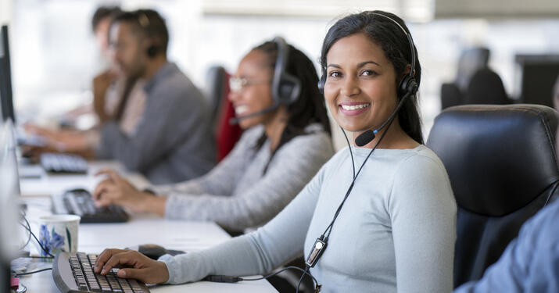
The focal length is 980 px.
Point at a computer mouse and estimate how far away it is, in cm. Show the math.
Pixel: (156, 251)
Edge pixels: (137, 249), (185, 252)
Span in pixels = sqrt((185 - 137)**2 + (252 - 249)**2) = 48 px
True span ~ 9.4 cm
Depth = focal length * true span / span in pixels = 980 * 9.4 / 48 = 191.9 cm
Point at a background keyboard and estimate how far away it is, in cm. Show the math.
Pixel: (87, 208)
Edge pixels: (52, 198), (127, 219)
Span in pixels = sqrt((127 - 52)**2 + (219 - 198)**2) = 78 px
True span ~ 18.9 cm
Depth = focal length * true span / span in pixels = 980 * 18.9 / 78 = 237.5 cm
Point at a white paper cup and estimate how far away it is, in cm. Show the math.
Pixel: (59, 234)
Edge pixels: (39, 251), (79, 216)
Span in pixels = sqrt((79 - 39)**2 + (251 - 216)**2) = 53 px
True span ~ 10.5 cm
Depth = focal length * true span / span in pixels = 980 * 10.5 / 53 = 194.2 cm
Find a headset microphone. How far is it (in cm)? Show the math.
Pixel: (373, 133)
Edge pixels: (357, 145), (416, 87)
Span in pixels = sqrt((416 - 357)**2 + (145 - 87)**2) = 83 px
True span ~ 15.2 cm
Depth = focal length * true span / span in pixels = 980 * 15.2 / 83 = 179.5 cm
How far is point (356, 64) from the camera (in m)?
1.82
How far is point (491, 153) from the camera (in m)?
1.80
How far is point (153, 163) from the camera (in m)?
3.19
